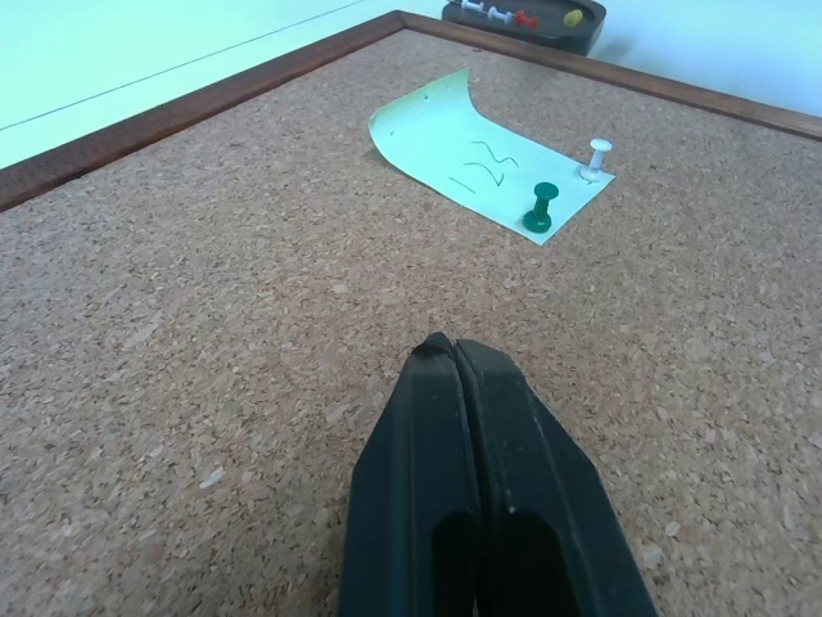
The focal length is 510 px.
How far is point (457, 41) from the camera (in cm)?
26.0
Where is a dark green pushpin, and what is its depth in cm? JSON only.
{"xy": [541, 207], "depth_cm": 14.4}
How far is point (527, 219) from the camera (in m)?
0.149
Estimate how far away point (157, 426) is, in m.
0.099
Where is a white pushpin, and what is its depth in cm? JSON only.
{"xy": [596, 158], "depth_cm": 16.5}
